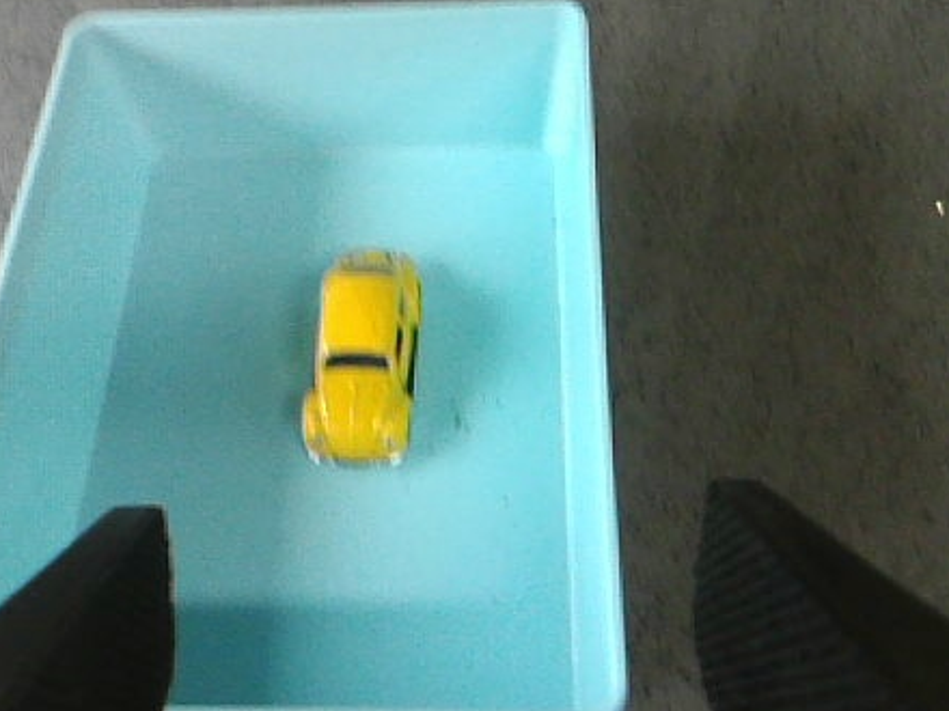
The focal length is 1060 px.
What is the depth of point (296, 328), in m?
0.53
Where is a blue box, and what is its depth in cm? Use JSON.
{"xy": [218, 149], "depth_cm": 57.2}
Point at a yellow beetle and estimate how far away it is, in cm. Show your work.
Position in the image: (359, 408)
Opposite edges: (353, 463), (370, 250)
Size in the image = √((370 − 353)² + (463 − 250)²) = 214 px
Real size ≈ 9.6 cm
Depth = focal length × real size / size in the image = 1060 × 9.6 / 214 = 47.6 cm
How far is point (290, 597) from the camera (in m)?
0.46
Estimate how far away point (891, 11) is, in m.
0.61
